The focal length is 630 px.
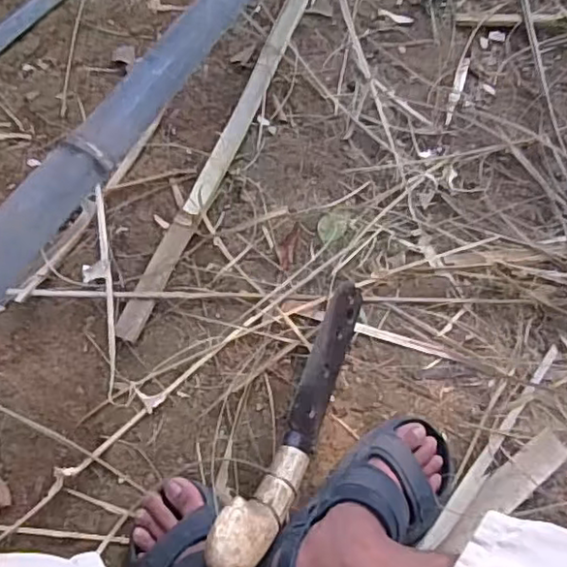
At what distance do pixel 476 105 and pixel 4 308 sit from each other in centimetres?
74.9

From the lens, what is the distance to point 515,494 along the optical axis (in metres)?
0.705

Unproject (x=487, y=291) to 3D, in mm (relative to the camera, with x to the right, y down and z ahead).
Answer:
(278, 10, 841)

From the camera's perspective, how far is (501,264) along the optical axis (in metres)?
0.854

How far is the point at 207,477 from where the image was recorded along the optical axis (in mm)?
724

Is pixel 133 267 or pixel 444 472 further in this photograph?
pixel 133 267

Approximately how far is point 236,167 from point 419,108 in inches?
11.76

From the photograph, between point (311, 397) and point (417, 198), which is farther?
point (417, 198)

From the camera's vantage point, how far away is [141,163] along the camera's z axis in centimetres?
91.3

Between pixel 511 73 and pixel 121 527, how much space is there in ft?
2.921

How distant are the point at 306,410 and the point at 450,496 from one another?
188 mm

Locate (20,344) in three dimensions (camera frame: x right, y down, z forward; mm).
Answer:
(-330, 77, 800)

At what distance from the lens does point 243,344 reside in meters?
0.795

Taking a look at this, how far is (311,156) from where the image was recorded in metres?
0.926

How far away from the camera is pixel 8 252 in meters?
0.465

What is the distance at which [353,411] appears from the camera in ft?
2.497

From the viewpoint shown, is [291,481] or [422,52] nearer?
[291,481]

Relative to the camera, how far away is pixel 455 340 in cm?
80.1

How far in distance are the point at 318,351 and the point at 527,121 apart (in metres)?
0.528

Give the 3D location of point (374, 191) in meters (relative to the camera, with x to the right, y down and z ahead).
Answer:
(0.131, -0.132, 0.889)

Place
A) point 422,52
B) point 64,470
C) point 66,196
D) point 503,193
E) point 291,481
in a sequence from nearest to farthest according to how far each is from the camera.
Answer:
point 66,196 → point 291,481 → point 64,470 → point 503,193 → point 422,52

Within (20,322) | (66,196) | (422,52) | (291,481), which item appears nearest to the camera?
(66,196)

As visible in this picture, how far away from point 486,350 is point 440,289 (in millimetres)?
101
